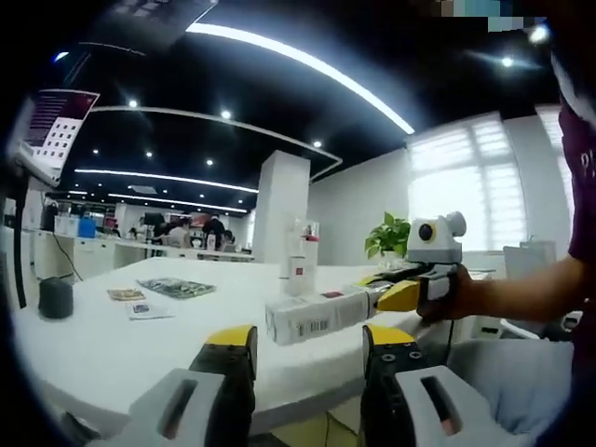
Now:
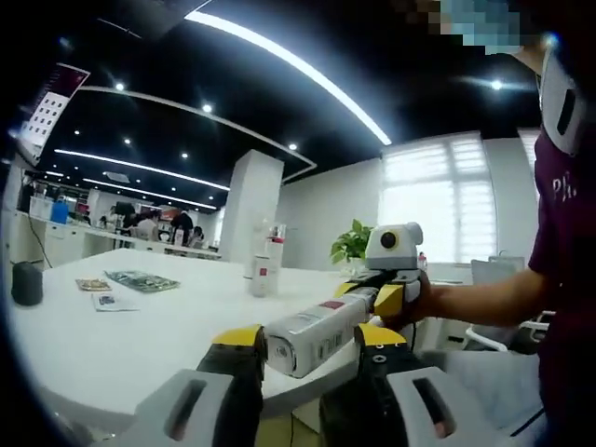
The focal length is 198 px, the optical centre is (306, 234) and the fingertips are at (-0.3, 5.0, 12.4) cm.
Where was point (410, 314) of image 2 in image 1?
[445, 312]
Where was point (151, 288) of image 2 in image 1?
[186, 294]
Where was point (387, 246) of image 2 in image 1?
[425, 238]
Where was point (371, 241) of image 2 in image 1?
[410, 234]
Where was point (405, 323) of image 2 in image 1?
[438, 321]
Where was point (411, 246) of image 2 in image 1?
[448, 237]
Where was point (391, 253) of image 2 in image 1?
[429, 246]
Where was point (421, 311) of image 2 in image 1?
[460, 309]
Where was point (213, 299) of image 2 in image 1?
[250, 301]
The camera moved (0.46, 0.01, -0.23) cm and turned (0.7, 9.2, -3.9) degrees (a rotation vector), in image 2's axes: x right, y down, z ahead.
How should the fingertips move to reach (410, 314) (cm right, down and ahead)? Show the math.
Match in image 1: (445, 312)
Lens distortion: too large to triangulate
Depth by eye ≈ 23.6 cm
Right of the camera ≈ 14.7 cm
Down from the camera ≈ 11.3 cm
Offset = (right, down, depth) - fingertips = (14.7, 11.3, 23.6) - (-0.3, 5.0, 12.4) = (15.0, 6.3, 11.2) cm
Would closing now pinch that exact spot? no
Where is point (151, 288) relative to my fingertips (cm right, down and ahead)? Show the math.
Match in image 1: (186, 294)
Lens distortion: too large to triangulate
Depth by eye ≈ 23.2 cm
Right of the camera ≈ -24.5 cm
Down from the camera ≈ 8.4 cm
Offset = (right, down, depth) - fingertips = (-24.5, 8.4, 23.2) - (-0.3, 5.0, 12.4) = (-24.2, 3.4, 10.8) cm
Would closing now pinch that exact spot? no
